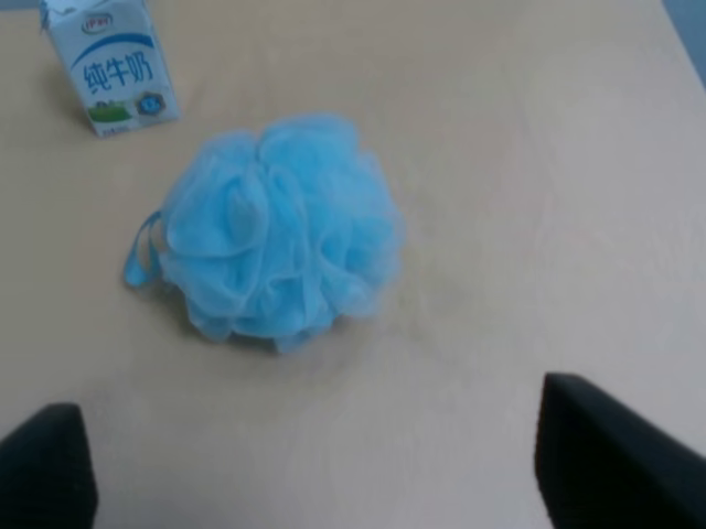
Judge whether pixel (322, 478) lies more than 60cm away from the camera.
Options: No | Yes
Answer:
No
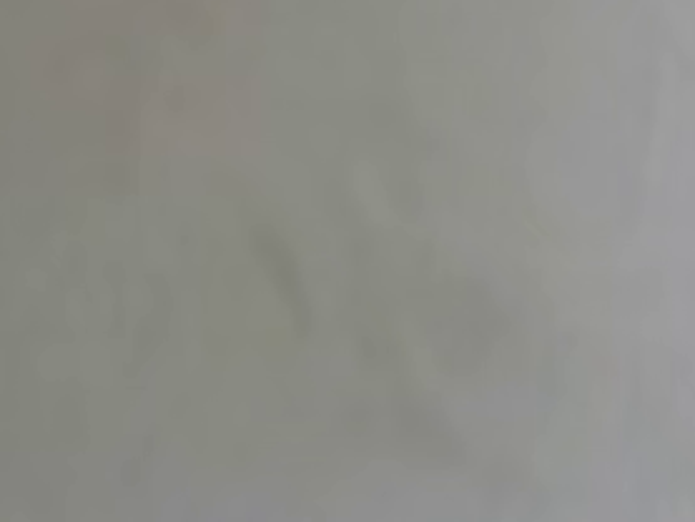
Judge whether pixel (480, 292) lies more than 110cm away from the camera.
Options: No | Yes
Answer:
No
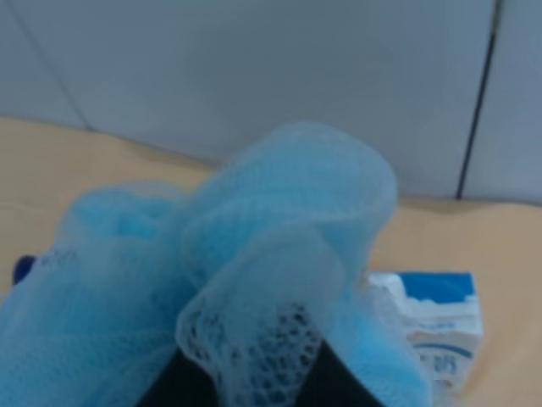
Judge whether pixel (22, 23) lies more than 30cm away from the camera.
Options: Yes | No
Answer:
Yes
